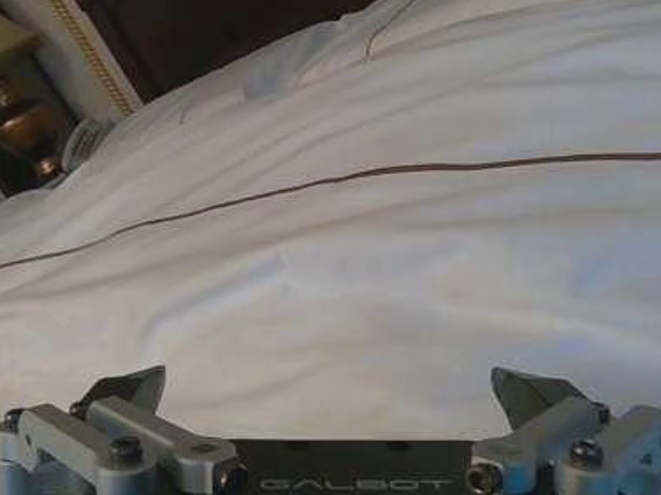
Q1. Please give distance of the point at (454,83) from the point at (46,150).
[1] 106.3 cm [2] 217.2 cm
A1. 2

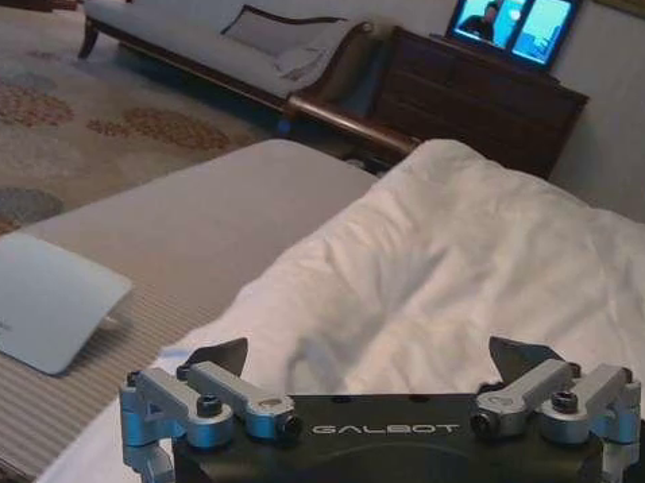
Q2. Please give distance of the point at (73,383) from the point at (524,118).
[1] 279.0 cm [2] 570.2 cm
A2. 1

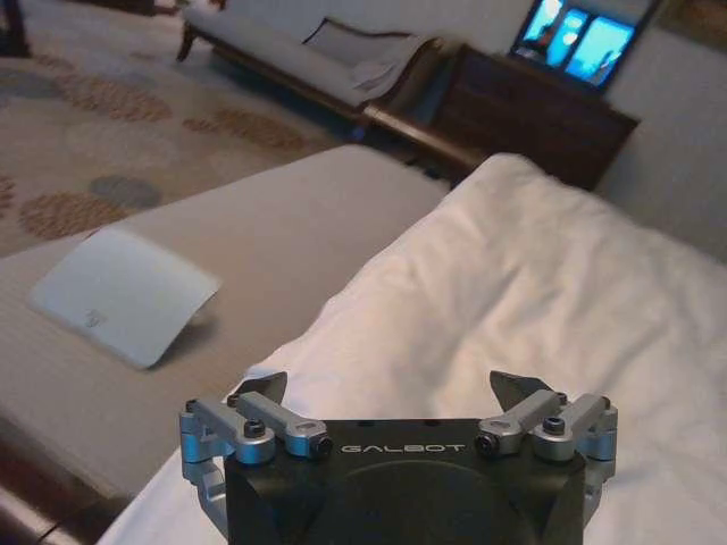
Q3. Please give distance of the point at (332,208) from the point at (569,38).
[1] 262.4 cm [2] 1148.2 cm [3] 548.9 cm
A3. 1

